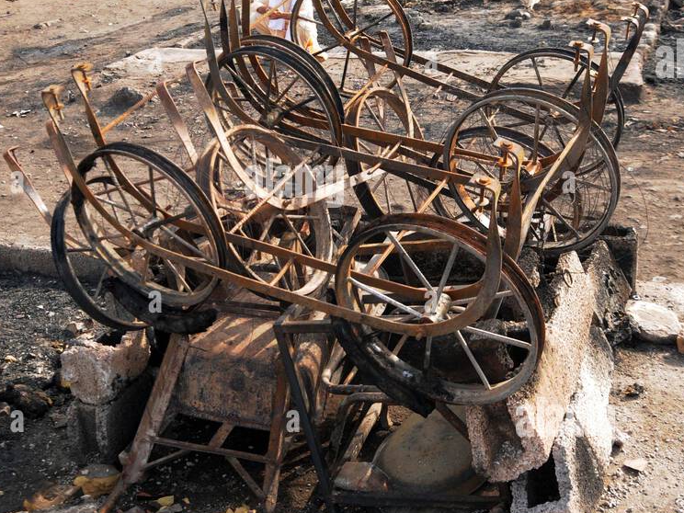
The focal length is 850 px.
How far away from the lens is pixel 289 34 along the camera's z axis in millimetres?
6481

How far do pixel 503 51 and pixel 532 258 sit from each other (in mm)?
6771

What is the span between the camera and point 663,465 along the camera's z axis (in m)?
3.34

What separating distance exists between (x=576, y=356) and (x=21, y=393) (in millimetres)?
2528

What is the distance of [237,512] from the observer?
10.9 feet

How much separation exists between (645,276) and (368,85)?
6.52 ft

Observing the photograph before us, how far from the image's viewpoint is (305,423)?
3245 mm

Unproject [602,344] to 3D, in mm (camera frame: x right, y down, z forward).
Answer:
(1169, 393, 3902)

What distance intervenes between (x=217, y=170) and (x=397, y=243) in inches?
53.5

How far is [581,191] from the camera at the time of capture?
433 cm

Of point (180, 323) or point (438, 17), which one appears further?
point (438, 17)

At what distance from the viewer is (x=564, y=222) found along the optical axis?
4.14 metres

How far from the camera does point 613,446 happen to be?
3.44 meters

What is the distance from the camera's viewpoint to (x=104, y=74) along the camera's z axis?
9.11 metres

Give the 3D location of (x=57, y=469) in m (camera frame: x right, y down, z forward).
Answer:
(-1.22, 0.91, 3.60)

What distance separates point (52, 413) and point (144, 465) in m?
0.80

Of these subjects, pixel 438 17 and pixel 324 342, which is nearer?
pixel 324 342

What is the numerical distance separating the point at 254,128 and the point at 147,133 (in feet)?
13.9

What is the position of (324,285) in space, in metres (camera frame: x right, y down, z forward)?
(-0.07, 0.12, 3.46)

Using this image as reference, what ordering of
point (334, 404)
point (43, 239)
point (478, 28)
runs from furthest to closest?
point (478, 28) > point (43, 239) > point (334, 404)

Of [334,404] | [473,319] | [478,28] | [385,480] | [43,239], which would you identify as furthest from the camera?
[478,28]

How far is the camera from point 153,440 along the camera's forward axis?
3.45 meters
